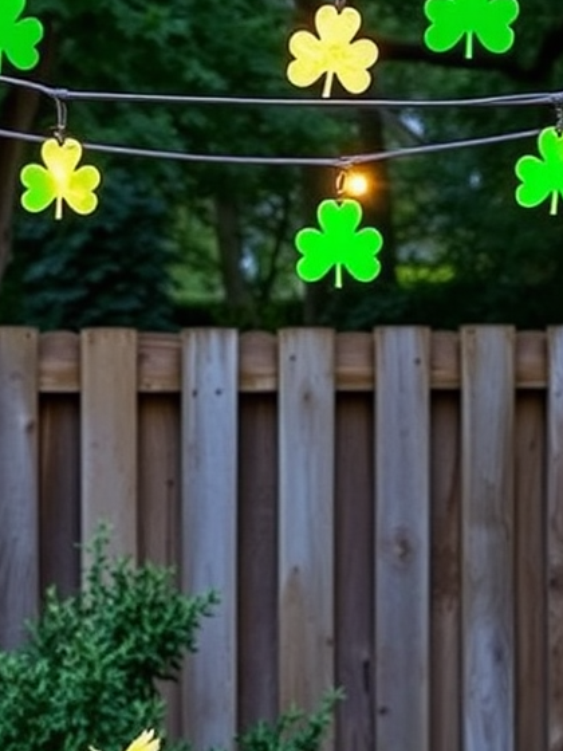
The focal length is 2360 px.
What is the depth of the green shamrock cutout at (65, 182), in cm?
270.7
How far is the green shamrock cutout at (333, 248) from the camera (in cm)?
268.0
